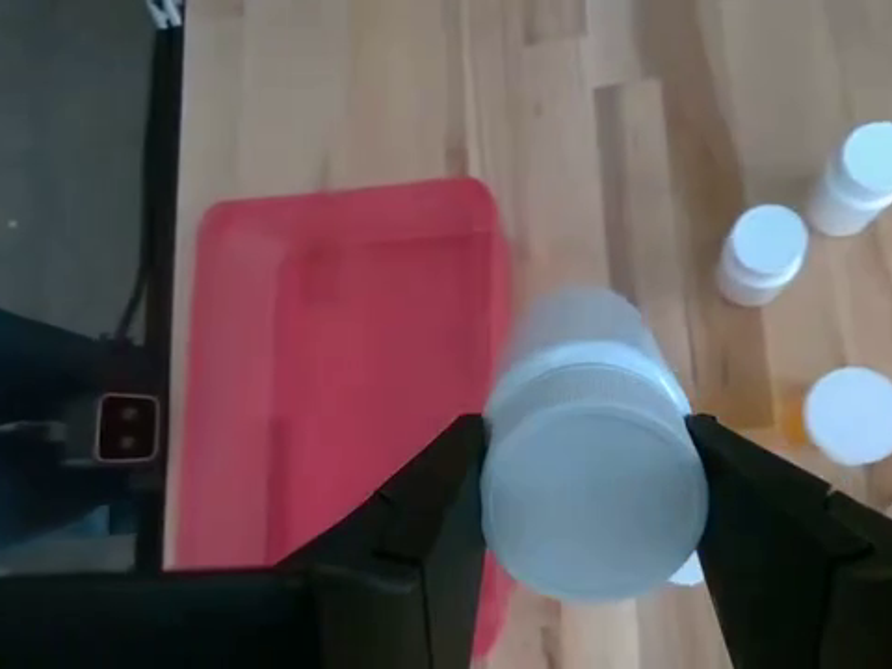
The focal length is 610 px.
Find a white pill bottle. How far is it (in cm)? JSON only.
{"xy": [593, 472], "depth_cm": 8.9}
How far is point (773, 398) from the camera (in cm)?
35.0
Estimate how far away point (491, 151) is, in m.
0.409
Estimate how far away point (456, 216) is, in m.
0.380
